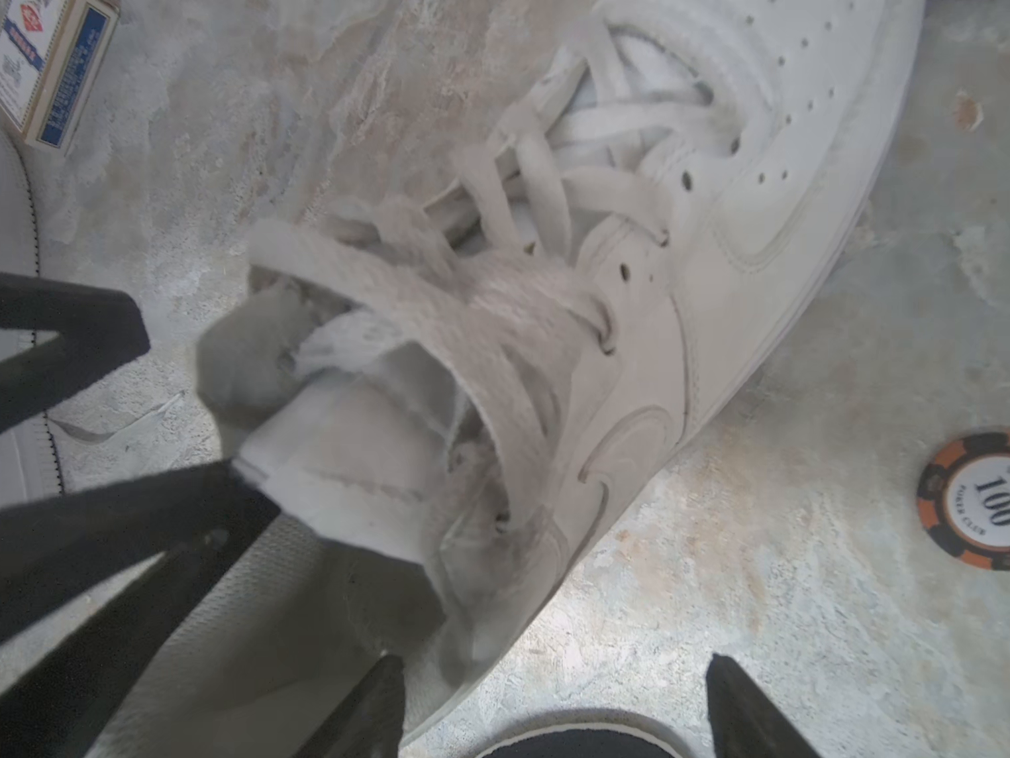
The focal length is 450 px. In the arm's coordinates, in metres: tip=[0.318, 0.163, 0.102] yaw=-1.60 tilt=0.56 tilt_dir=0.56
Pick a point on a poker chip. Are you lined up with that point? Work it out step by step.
Poker chip: at (999, 487)
Going straight down, the gripper lands at: (629, 557)
Offset right in the image ~ 0.115 m
Offset up in the image ~ 0.032 m
Image right, in the arm's axes = (cos(yaw), sin(yaw)) = (cos(-1.60), sin(-1.60)) = (-0.029, -1.000)
Image up, in the arm's axes = (-sin(yaw), cos(yaw)) = (1.000, -0.029)
Move = offset right * image right + offset up * image up = 0.115 * (-0.029, -1.000) + 0.032 * (1.000, -0.029) = (0.029, -0.116) m
Target = tip + move = (0.318, 0.163) + (0.029, -0.116) = (0.347, 0.047) m
Length of the move = sqrt(0.029**2 + (-0.116)**2) = 0.120 m
Lined up (within 0.02 m)? 0.120 >= 0.02, so no
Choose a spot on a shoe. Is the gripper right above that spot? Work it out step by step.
Shoe: at (712, 103)
Going straight down, the gripper lands at: (629, 557)
Offset right in the image ~ 0.030 m
Offset up in the image ~ 0.123 m
Image right, in the arm's axes = (cos(yaw), sin(yaw)) = (cos(-1.60), sin(-1.60)) = (-0.029, -1.000)
Image up, in the arm's axes = (-sin(yaw), cos(yaw)) = (1.000, -0.029)
Move = offset right * image right + offset up * image up = 0.030 * (-0.029, -1.000) + 0.123 * (1.000, -0.029) = (0.122, -0.034) m
Target = tip + move = (0.318, 0.163) + (0.122, -0.034) = (0.440, 0.129) m
Length of the move = sqrt(0.122**2 + (-0.034)**2) = 0.127 m
Lined up (within 0.02 m)? 0.127 >= 0.02, so no
